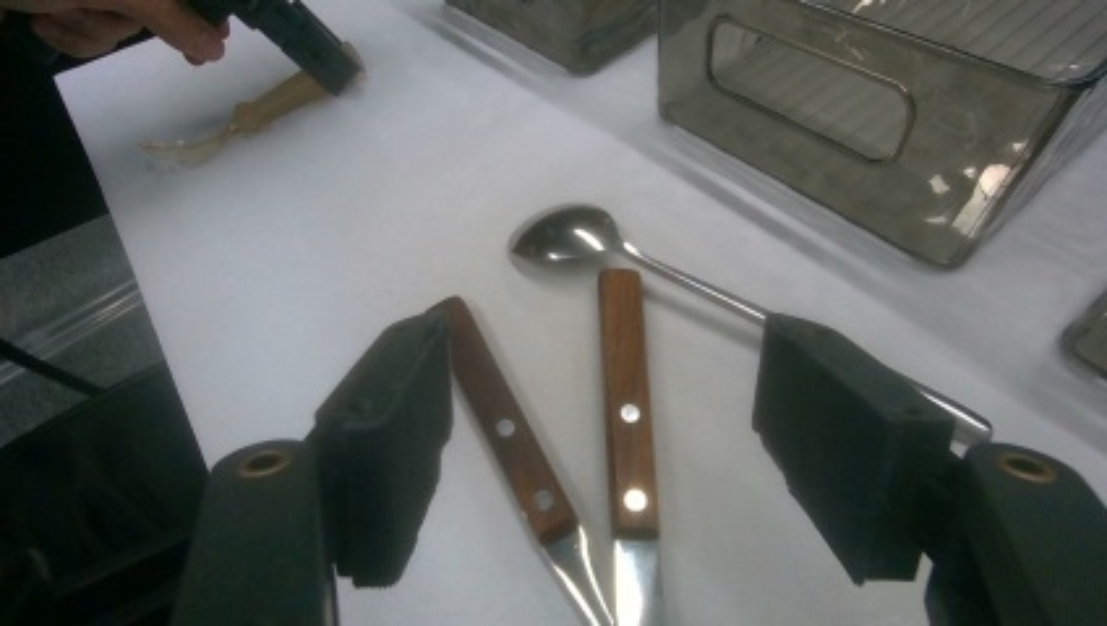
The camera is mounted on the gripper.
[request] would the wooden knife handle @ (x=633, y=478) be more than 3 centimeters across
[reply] No
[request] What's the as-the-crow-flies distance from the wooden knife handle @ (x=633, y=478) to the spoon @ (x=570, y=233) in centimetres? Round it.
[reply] Roughly 10 centimeters
